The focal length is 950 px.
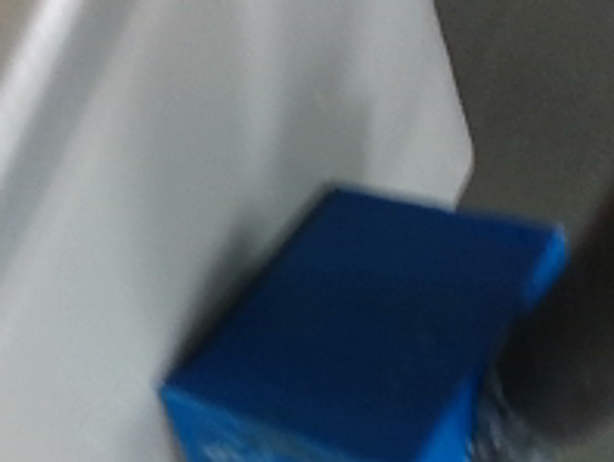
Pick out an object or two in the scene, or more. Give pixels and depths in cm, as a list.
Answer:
- blue block (364, 404): 12.2 cm

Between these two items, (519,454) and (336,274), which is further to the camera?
(336,274)

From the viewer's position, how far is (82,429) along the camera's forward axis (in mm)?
117

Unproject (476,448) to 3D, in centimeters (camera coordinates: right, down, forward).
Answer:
(2.2, 2.8, 12.4)

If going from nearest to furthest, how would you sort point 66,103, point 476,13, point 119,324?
point 66,103 < point 119,324 < point 476,13

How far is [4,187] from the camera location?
0.089 m

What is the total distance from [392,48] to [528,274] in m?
0.051

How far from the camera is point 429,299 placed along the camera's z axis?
0.134 meters

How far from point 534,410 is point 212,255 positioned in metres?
0.048

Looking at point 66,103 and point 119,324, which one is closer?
point 66,103

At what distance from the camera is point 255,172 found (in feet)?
0.439

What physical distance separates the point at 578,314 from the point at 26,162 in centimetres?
5.9

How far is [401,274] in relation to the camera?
0.139 metres

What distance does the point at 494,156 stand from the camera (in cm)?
42.8

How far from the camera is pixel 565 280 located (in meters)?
0.106

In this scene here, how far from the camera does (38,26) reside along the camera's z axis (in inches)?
3.45

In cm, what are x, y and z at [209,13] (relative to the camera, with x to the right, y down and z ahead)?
(-1.1, -2.4, 10.7)

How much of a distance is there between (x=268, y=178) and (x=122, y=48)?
46 mm
